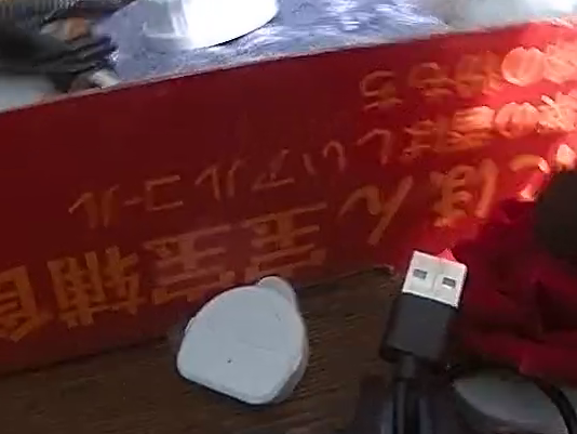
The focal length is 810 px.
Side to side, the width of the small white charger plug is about 2.9 cm.
